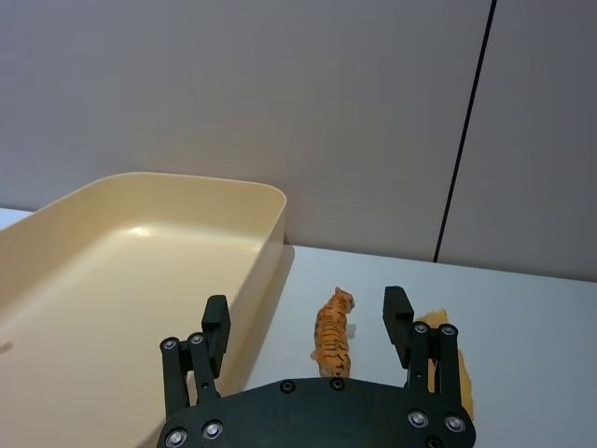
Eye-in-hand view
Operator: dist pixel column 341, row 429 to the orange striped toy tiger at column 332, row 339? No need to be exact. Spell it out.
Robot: seven inches
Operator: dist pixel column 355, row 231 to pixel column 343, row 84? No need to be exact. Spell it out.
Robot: seven inches
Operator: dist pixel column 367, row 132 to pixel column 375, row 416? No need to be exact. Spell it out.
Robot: thirteen inches
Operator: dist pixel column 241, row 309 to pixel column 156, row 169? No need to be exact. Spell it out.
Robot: eleven inches
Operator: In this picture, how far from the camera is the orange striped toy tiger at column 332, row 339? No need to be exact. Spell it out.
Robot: eleven inches
